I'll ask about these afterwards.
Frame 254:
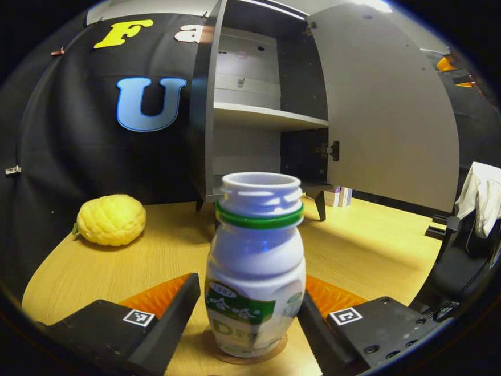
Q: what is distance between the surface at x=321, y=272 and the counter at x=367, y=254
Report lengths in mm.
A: 143 mm
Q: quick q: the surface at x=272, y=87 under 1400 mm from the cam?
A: yes
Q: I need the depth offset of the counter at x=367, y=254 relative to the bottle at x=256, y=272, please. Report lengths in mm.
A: 256 mm
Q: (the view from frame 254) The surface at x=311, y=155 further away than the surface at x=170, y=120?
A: no
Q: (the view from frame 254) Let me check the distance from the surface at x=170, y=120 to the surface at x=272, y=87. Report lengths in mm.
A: 471 mm
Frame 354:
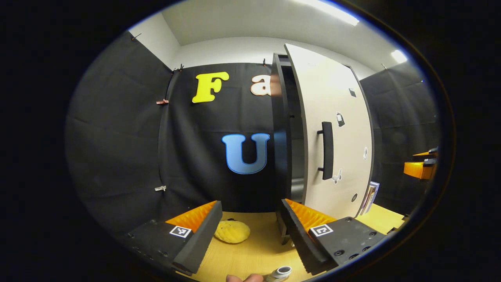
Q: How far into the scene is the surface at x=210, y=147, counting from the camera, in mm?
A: 814 mm
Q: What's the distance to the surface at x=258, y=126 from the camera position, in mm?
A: 836 mm
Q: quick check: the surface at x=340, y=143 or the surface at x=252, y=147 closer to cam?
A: the surface at x=340, y=143
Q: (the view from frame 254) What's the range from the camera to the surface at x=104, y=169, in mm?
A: 557 mm
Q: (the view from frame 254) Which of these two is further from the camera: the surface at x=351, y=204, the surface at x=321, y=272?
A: the surface at x=351, y=204
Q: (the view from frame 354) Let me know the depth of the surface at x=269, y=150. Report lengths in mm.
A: 818 mm
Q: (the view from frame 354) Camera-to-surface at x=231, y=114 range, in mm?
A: 841 mm
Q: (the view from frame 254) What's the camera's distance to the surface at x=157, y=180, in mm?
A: 686 mm
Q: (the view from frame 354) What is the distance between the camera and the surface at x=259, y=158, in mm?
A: 814 mm
